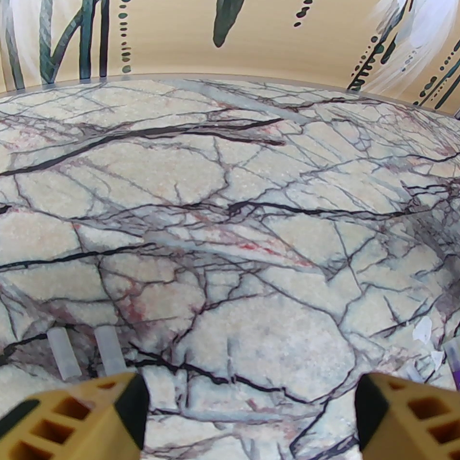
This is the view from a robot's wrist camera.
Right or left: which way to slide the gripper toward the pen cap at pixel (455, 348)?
right
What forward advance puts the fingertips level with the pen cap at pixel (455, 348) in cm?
12.0
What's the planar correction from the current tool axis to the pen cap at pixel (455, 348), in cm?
right by 23.4; down by 16.0
